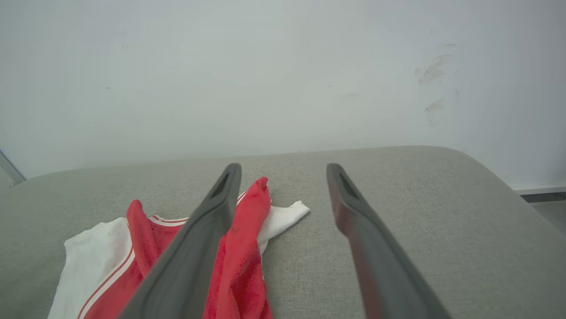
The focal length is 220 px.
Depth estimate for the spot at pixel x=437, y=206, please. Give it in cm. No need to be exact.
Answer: 29 cm
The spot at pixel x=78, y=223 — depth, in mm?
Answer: 338 mm
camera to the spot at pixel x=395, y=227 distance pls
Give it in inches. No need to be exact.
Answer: 11 in
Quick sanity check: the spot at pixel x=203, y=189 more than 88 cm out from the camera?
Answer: no
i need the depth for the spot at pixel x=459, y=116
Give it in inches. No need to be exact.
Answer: 21 in
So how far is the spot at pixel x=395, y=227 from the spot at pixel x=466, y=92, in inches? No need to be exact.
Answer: 18 in
